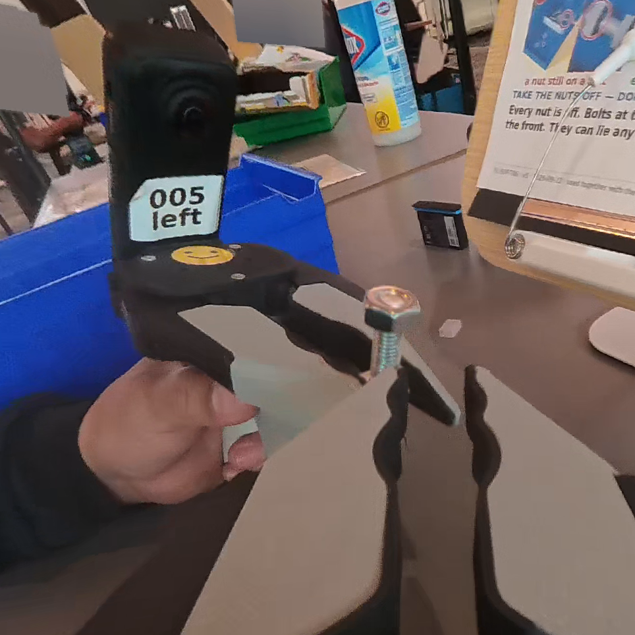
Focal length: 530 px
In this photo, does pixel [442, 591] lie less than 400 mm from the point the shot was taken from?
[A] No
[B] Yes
B
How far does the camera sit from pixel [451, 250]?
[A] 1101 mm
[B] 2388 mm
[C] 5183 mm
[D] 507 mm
D
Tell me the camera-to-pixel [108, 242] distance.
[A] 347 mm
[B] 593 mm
B
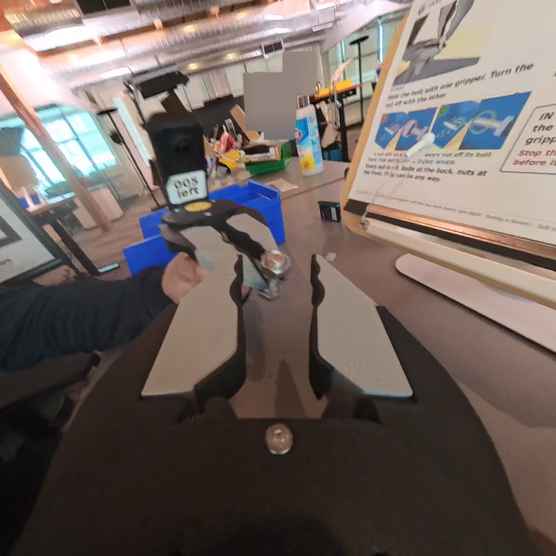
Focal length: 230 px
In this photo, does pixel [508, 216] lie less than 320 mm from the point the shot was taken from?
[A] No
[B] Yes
B
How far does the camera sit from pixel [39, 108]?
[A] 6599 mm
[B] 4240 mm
B
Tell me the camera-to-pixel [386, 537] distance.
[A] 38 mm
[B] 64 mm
A
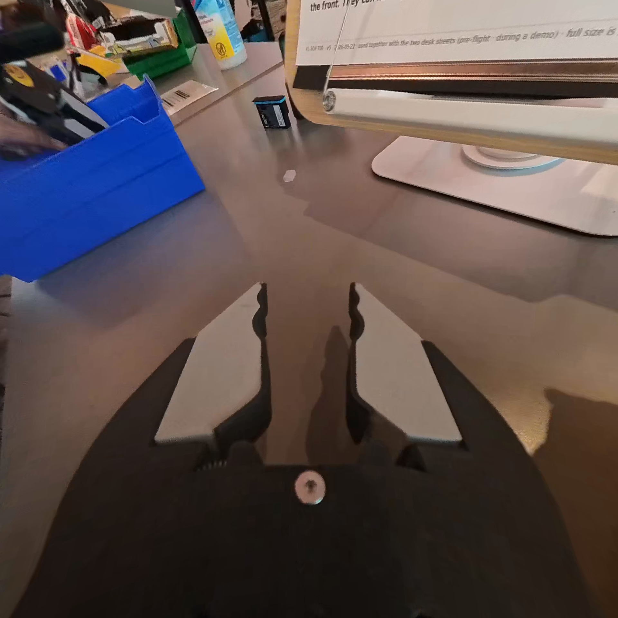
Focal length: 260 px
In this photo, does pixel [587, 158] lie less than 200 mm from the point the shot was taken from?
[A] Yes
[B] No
A
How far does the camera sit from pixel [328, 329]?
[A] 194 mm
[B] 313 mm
A
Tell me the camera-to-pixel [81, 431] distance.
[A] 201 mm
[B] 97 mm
A
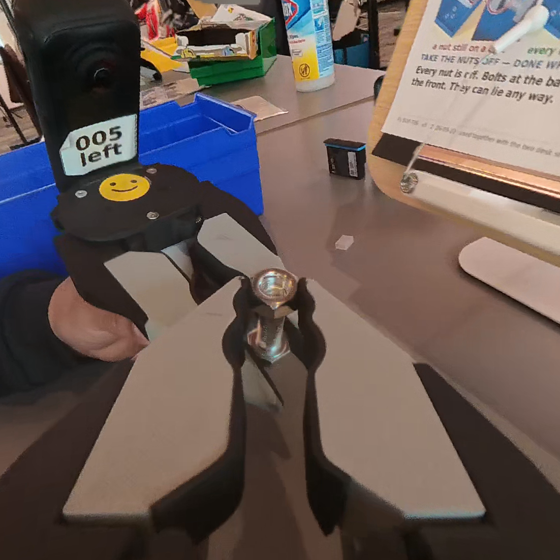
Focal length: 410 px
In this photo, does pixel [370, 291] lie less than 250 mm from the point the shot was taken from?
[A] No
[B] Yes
A
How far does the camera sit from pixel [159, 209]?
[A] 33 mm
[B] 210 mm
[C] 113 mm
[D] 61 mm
B
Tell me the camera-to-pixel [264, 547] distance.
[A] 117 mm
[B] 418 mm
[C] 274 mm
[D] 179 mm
D
